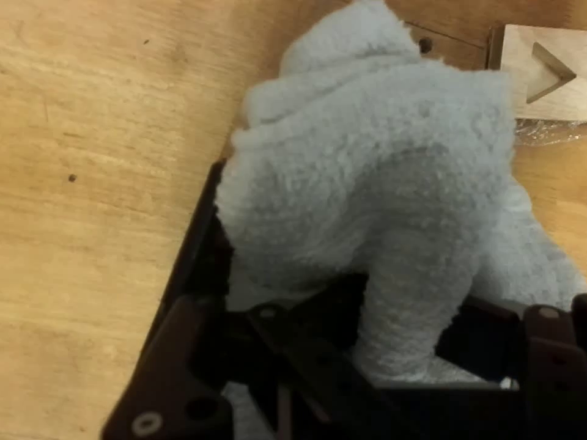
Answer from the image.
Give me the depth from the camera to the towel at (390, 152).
Seen from the camera, the towel at (390, 152) lies at a depth of 122 mm.
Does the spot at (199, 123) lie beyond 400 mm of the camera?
no
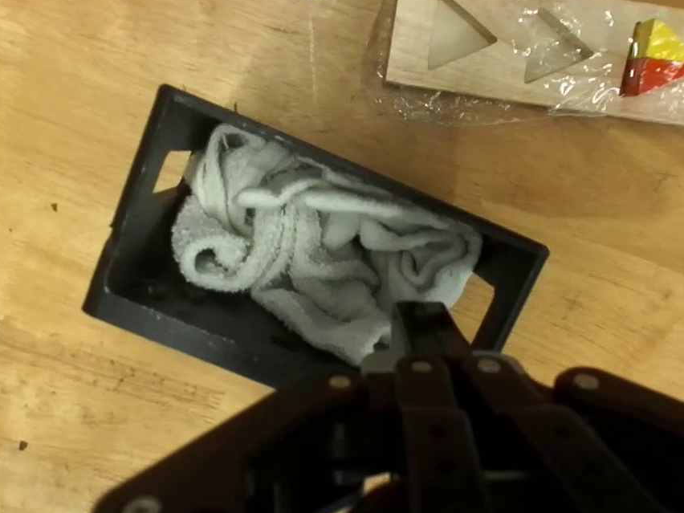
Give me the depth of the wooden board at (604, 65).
Seen from the camera, the wooden board at (604, 65) lies at a depth of 295 mm.
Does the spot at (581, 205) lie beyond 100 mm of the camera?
yes
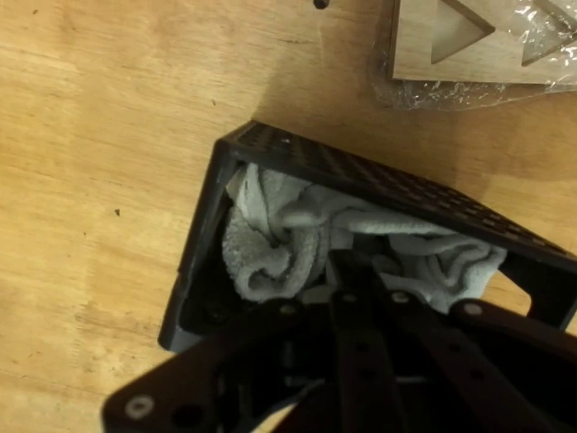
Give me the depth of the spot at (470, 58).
Seen from the camera, the spot at (470, 58) lies at a depth of 241 mm.
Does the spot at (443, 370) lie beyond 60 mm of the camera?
yes
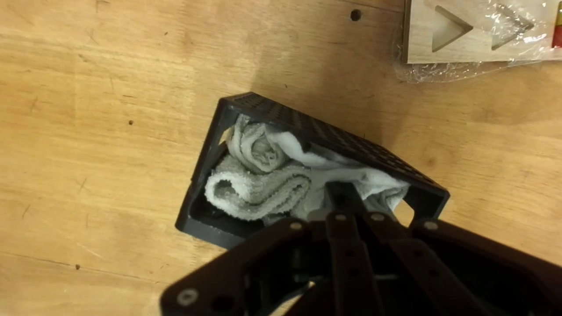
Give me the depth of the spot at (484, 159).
Seen from the camera, the spot at (484, 159) lies at a depth of 303 mm.
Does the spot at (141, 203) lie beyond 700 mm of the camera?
no
